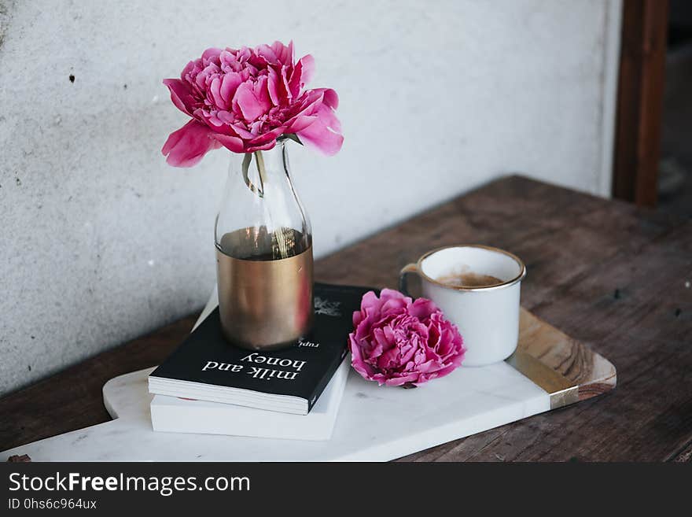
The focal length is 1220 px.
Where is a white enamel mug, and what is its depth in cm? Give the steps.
Location: (476, 303)
Endpoints: (439, 248), (512, 352)
Size in pixels = sqrt((512 - 439)^2 + (352 - 248)^2) = 127 px
Actual size: about 10.6 cm
Distance from the camera = focal length * actual size / size in pixels = 1220 * 10.6 / 127 = 101.8 cm
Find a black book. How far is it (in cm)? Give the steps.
Location: (263, 368)
Endpoints: (150, 392), (351, 329)
Size in pixels = sqrt((351 - 150)^2 + (392 - 329)^2) = 211 px
Actual size: about 16.6 cm
Distance from the camera = focal length * actual size / size in pixels = 1220 * 16.6 / 211 = 96.0 cm
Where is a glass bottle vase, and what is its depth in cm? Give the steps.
Location: (263, 254)
Endpoints: (259, 152), (266, 348)
Size in pixels = sqrt((266 - 259)^2 + (348 - 152)^2) = 196 px
Actual size: about 15.6 cm
Distance from the camera = focal length * actual size / size in pixels = 1220 * 15.6 / 196 = 97.1 cm
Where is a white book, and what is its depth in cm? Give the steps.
Location: (252, 417)
Endpoints: (152, 420), (338, 411)
Size in pixels = sqrt((338 - 152)^2 + (420 - 411)^2) = 186 px
Actual size: about 14.3 cm
Distance from the camera = focal length * actual size / size in pixels = 1220 * 14.3 / 186 = 93.8 cm
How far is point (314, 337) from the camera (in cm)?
100.8
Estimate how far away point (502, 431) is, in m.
0.976
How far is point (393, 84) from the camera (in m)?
1.337
